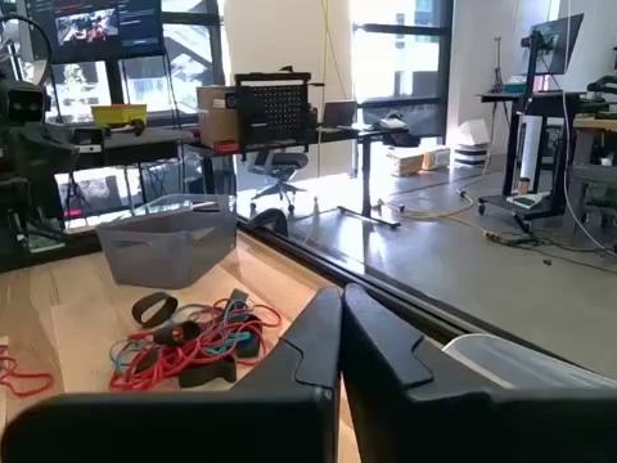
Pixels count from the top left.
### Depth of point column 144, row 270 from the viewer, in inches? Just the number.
21.6

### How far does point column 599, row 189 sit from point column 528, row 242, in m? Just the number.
0.715

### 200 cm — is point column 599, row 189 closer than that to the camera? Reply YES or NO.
NO

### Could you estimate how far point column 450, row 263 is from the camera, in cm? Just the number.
272.7

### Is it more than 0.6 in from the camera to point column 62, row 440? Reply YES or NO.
YES

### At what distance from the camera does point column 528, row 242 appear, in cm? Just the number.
298.2

